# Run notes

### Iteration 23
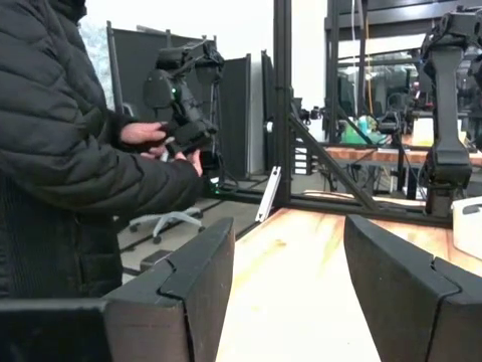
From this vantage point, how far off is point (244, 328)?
around 393 mm
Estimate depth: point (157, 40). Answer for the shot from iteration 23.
around 3280 mm

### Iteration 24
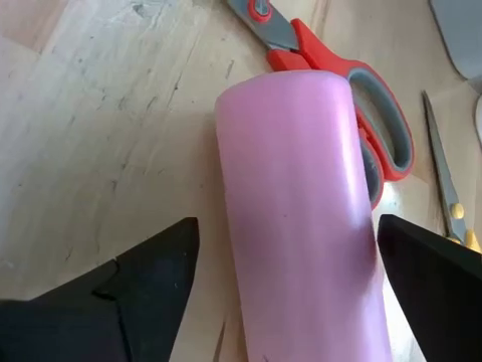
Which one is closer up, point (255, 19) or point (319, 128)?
point (319, 128)
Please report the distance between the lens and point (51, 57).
around 107 mm
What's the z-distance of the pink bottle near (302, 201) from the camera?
around 92 mm
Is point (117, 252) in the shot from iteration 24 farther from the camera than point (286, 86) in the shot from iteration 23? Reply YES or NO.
NO
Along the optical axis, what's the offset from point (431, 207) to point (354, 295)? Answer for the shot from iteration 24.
around -104 mm

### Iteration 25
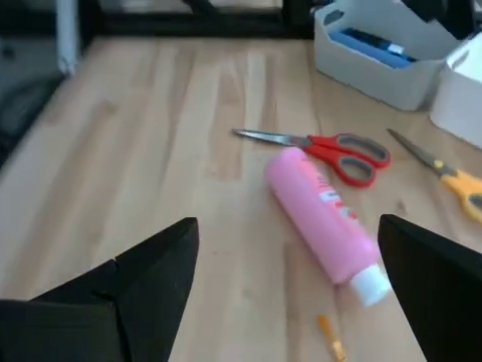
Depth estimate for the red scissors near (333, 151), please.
around 381 mm
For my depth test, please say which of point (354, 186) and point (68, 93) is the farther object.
point (68, 93)
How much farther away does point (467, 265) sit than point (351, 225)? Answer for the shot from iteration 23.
around 399 mm
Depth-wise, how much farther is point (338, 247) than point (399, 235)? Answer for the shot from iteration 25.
around 179 mm
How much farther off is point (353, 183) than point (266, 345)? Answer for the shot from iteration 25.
around 95 mm
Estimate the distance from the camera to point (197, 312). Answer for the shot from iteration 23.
around 66 mm
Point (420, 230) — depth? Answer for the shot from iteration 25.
around 89 mm
